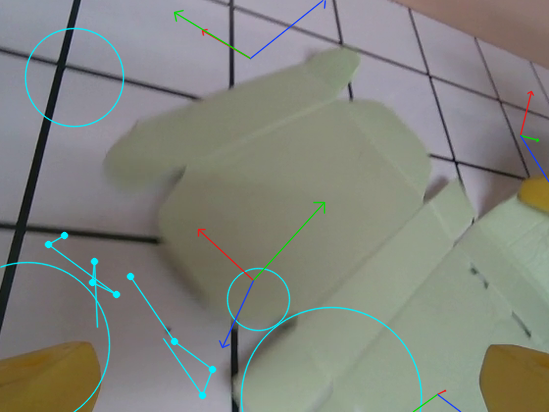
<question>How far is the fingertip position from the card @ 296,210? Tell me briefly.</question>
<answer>Approximately 154 mm.</answer>
